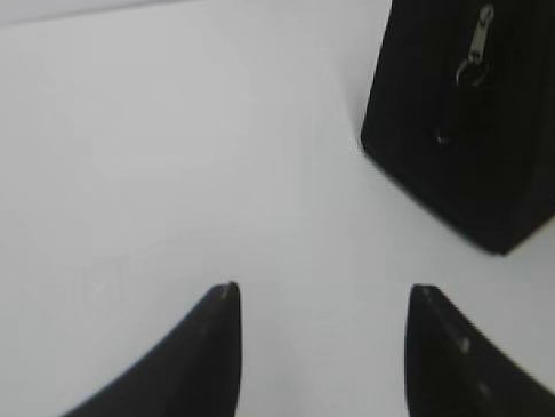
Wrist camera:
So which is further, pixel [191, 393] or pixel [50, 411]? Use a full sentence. In this photo, of pixel [191, 393] and pixel [50, 411], the more distant one is pixel [50, 411].
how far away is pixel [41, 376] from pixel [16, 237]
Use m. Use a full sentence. Between pixel [16, 237] and pixel [41, 376], the distance is 0.136m.
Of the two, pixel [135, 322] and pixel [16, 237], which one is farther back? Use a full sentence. Out of pixel [135, 322] and pixel [16, 237], the one further from the camera is pixel [16, 237].
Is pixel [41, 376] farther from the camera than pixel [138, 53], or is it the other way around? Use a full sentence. Comparing pixel [41, 376] with pixel [138, 53], the object at greater depth is pixel [138, 53].
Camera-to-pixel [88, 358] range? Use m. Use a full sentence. The camera sees pixel [88, 358] at a depth of 0.414m.
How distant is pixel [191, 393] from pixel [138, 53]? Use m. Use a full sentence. The estimated distance from pixel [191, 393] to pixel [138, 53] is 0.617m.
